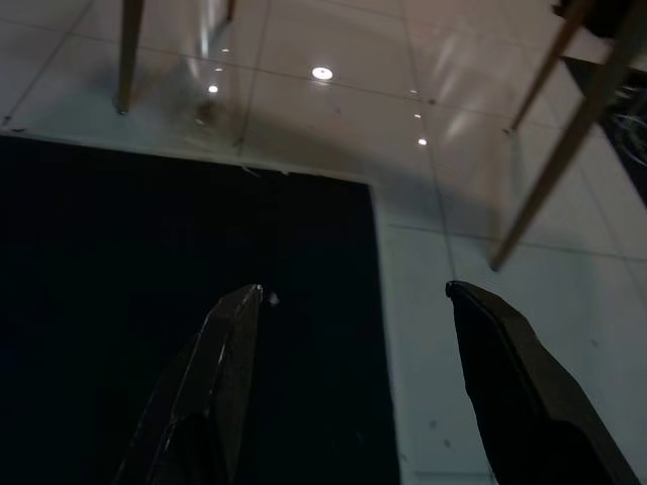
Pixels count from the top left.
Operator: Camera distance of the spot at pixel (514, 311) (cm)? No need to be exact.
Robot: Estimated at 9 centimeters.
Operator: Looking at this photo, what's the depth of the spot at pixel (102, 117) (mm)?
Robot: 997 millimeters from the camera.
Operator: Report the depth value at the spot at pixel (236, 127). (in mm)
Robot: 1069 millimeters, roughly.
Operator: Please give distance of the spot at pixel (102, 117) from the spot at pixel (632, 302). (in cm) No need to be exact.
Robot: It's about 137 centimeters.
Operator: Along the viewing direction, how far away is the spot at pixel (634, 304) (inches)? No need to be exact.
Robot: That's 39 inches.
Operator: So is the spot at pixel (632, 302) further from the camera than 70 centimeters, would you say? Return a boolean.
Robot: true
